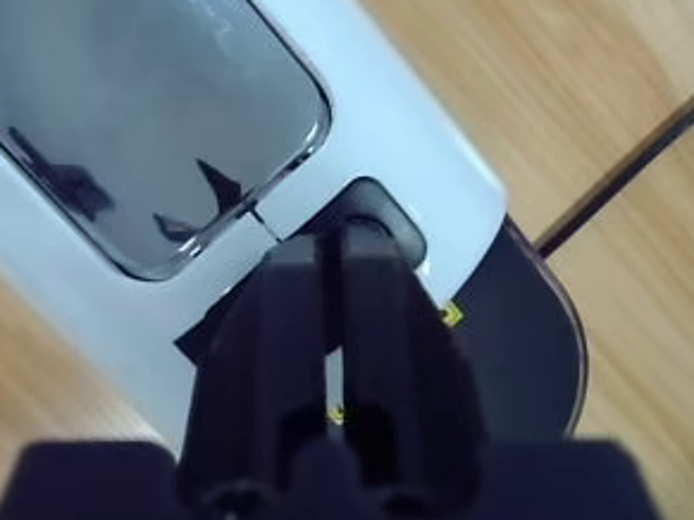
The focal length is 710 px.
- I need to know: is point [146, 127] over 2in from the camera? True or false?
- true
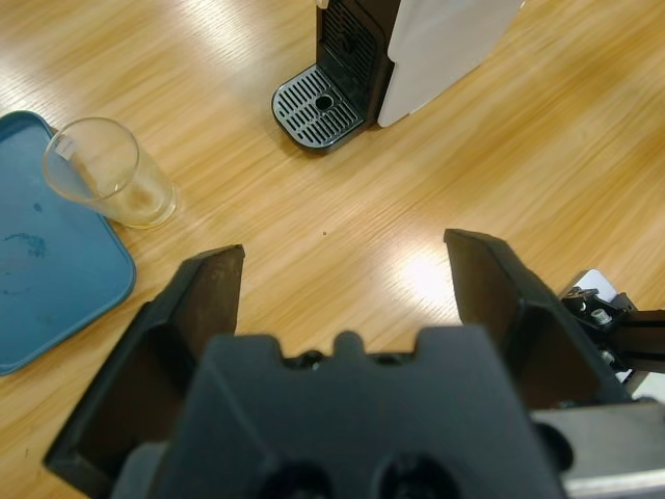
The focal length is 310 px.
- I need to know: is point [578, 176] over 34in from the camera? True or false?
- false
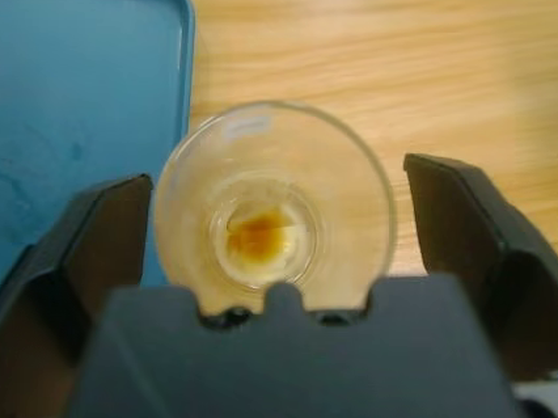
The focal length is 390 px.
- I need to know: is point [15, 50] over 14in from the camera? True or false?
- false
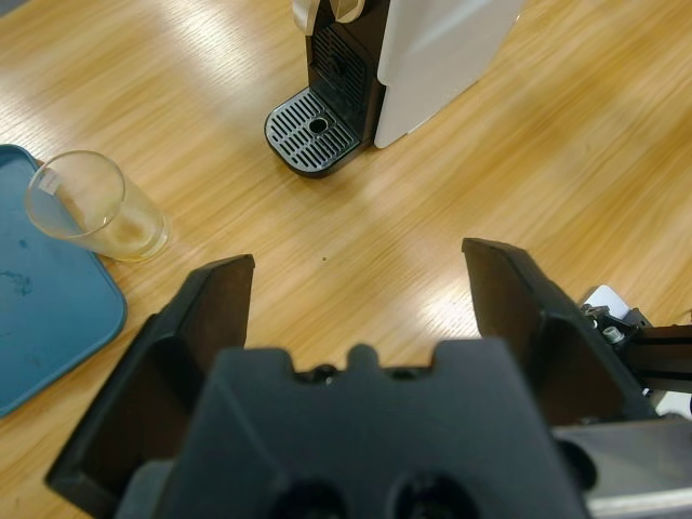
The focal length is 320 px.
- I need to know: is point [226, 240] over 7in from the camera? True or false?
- true
